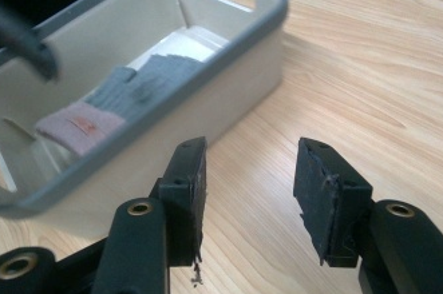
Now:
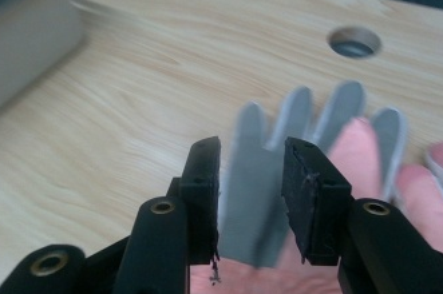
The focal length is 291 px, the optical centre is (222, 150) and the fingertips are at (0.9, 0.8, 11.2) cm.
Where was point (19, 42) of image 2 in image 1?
[234, 86]
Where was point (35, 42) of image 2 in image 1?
[245, 85]
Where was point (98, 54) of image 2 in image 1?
[296, 97]
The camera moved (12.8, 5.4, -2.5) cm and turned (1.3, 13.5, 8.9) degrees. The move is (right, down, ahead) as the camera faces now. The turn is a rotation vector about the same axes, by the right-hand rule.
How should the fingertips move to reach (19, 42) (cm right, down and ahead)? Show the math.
Match in image 1: (234, 86)
Lens distortion: small
Corrected for the turn = (234, 86) rotated by (-1.3, -13.5, -8.9) degrees = (155, 96)
Disparity in x = 155 − 19 = 136 px
Pixels from centre = 155 − 222 = -67 px
Depth = (focal length × move right − pixels from centre × move ahead) ÷ disparity = (291 × 12.8 − (-67) × (-2.5)) ÷ 136 = (3724.8 − 167.5) ÷ 136 = 3557.3 ÷ 136 = 26.2 cm
Right of the camera ≈ -18.5 cm
Down from the camera ≈ -9.8 cm
From the fingertips = (right, down, depth) − fingertips = (-18.5, -9.8, 26.2) − (0.9, 0.8, 11.2) = (-19.4, -10.6, 15.0) cm
Would the fingertips close on that exact spot? no
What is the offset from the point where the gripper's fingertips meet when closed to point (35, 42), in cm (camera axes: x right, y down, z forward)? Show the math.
Match in image 1: (245, 85)
Lens distortion: small
Corrected for the turn = (245, 85) rotated by (-1.3, -13.5, -8.9) degrees = (166, 94)
Disparity in x = 166 − 35 = 131 px
Pixels from centre = 166 − 222 = -56 px
Depth = (focal length × move right − pixels from centre × move ahead) ÷ disparity = (291 × 12.8 − (-56) × (-2.5)) ÷ 131 = (3724.8 − 140) ÷ 131 = 3584.8 ÷ 131 = 27.4 cm
Right of the camera ≈ -17.8 cm
Down from the camera ≈ -10.3 cm
From the fingertips = (right, down, depth) − fingertips = (-17.8, -10.3, 27.4) − (0.9, 0.8, 11.2) = (-18.7, -11.1, 16.2) cm
Would the fingertips close on that exact spot? no
